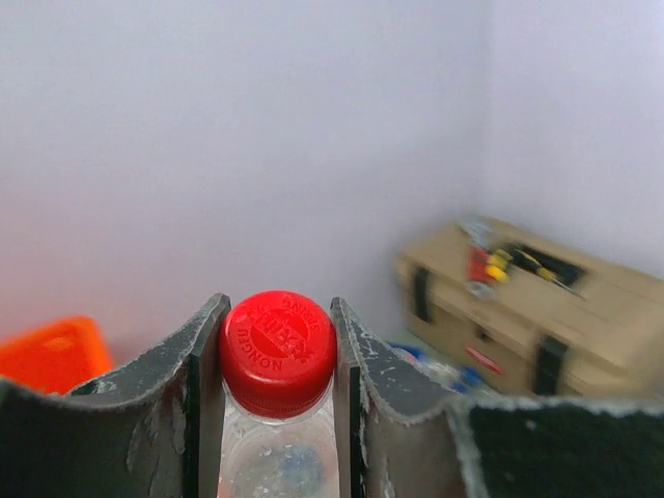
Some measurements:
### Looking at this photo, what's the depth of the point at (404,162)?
84.6cm

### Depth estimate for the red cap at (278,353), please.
11.1cm

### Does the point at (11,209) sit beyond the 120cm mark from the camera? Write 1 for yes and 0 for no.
0

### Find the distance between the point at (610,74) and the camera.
68.9cm

